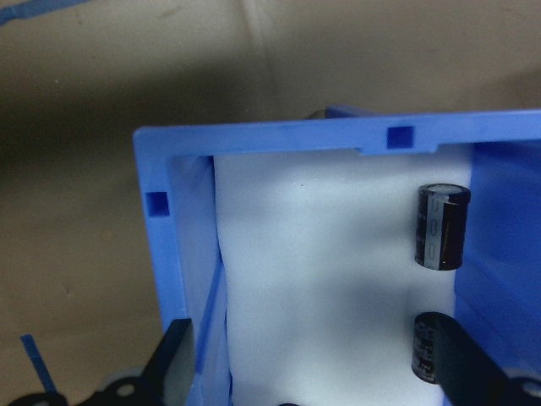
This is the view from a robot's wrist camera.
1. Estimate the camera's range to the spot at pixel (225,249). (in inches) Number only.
10.9
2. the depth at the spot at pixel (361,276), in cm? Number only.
28.6
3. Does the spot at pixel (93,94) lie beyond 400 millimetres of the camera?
No
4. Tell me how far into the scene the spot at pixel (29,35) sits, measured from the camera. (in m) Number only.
0.264
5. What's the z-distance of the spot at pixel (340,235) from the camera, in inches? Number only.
10.9
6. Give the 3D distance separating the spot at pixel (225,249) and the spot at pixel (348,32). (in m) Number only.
0.172
